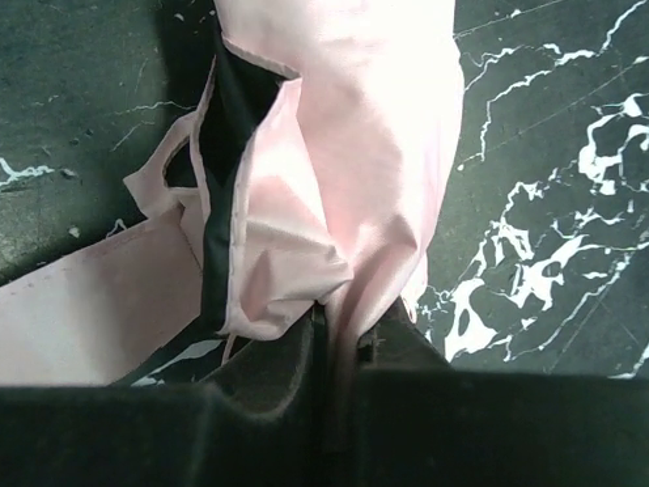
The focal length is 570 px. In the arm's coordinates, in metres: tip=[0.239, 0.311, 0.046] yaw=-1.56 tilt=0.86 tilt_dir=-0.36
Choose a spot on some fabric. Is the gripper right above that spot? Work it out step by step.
Fabric: at (317, 132)
Spot straight below the gripper: (312, 266)
Gap right in the picture ≈ -0.019 m
Gap up in the picture ≈ 0.037 m
Picture right, in the arm's axes = (cos(yaw), sin(yaw)) = (cos(-1.56), sin(-1.56)) = (0.011, -1.000)
Picture up, in the arm's axes = (-sin(yaw), cos(yaw)) = (1.000, 0.011)
Move = gap right * picture right + gap up * picture up = -0.019 * (0.011, -1.000) + 0.037 * (1.000, 0.011) = (0.037, 0.019) m
Goal = tip + move = (0.239, 0.311) + (0.037, 0.019) = (0.276, 0.330) m
Distance to move = sqrt(0.037^2 + 0.019^2) = 0.042 m
Lined up (within 0.02 m)? 0.042 >= 0.02, so no
